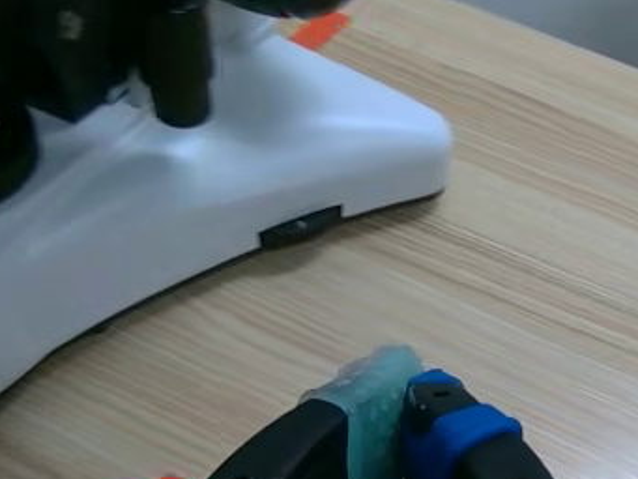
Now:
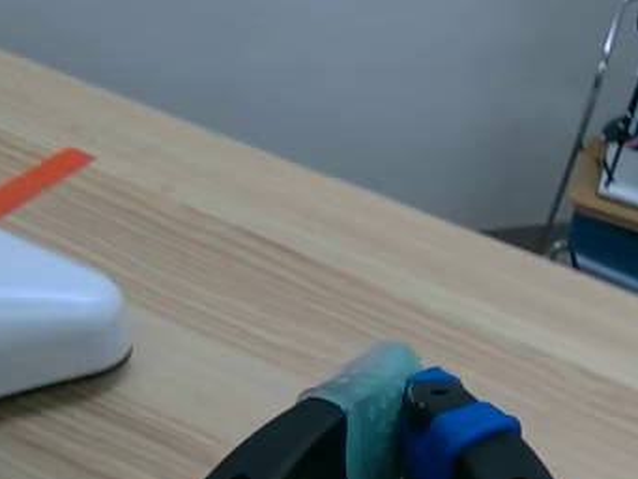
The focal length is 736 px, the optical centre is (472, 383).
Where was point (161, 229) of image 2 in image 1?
[427, 82]
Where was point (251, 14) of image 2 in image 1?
out of view
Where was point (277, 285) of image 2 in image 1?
[537, 131]
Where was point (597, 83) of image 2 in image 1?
out of view
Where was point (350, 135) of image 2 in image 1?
hidden
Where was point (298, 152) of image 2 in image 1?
hidden
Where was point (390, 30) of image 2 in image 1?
out of view
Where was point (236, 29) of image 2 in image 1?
out of view
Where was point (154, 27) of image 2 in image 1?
out of view
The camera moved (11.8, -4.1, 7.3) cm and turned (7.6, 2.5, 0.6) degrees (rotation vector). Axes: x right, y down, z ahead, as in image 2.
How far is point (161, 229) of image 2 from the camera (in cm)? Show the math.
In image 1: (427, 82)
Lens distortion: small
Corrected for the turn = (427, 82) rotated by (-7.6, -2.5, -0.6) degrees = (395, 190)
Parallax in x = 395 - 161 = 234 px
Pixels from centre = 395 - 472 = -77 px
Depth = (focal length * move right - pixels from centre * move ahead) / parallax = (736 * 11.8 - (-77) * 7.3) / 234 = (8684.8 - (-562.1)) / 234 = 9246.9 / 234 = 39.5 cm
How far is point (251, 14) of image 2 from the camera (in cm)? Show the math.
In image 1: out of view, so can't triangulate
Depth ≈ 102.5 cm
